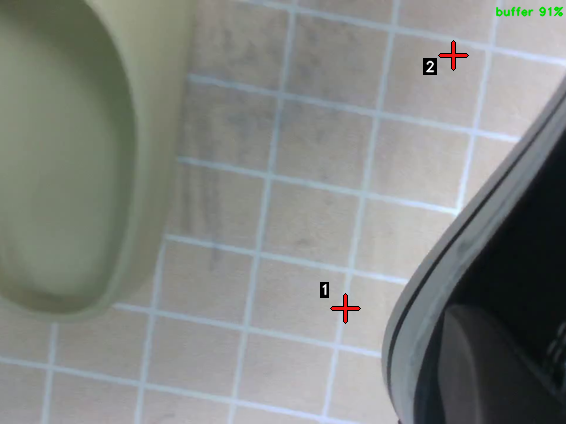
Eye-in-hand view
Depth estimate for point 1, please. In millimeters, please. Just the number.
279
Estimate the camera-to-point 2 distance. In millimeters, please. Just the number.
266
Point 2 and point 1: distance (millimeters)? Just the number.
137
